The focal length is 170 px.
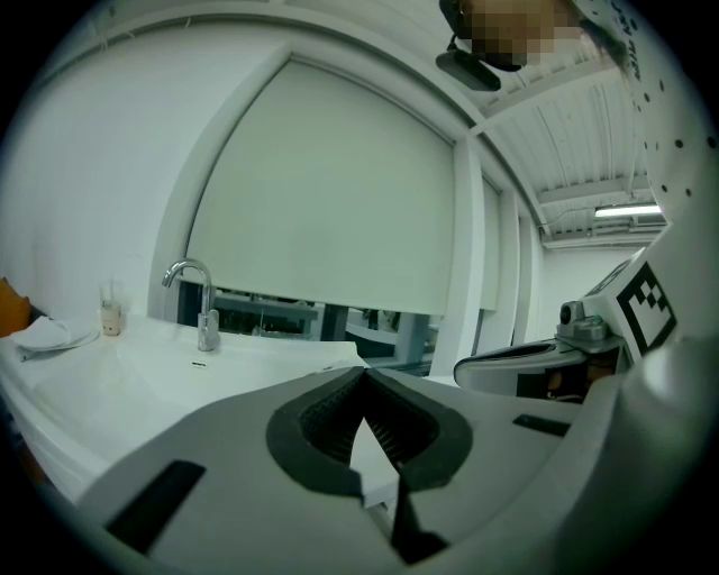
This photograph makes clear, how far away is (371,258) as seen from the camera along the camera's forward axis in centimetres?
89.0

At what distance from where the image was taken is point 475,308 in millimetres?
1103

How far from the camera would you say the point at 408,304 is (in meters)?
1.019

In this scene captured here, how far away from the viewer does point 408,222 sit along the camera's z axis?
99.4cm

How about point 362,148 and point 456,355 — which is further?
point 456,355

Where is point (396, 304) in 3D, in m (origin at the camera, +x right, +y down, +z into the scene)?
(0.210, 0.118, 0.976)

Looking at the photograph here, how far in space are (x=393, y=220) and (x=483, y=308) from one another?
1329 millimetres

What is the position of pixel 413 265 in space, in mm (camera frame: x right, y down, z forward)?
(335, -121, 1024)

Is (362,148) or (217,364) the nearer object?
(217,364)

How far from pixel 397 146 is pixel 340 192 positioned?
60.0 centimetres

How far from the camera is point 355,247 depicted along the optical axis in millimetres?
847

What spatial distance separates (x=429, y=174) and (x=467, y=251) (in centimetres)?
63.4

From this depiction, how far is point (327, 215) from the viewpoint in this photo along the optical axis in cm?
77.5

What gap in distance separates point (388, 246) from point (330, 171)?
0.507 m

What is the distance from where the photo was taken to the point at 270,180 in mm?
645

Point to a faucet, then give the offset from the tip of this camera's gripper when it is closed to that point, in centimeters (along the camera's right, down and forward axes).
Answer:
(207, 330), offset (-41.7, 7.0, 24.4)

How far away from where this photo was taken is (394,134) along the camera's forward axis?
3.063ft

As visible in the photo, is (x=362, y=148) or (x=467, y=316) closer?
(x=362, y=148)
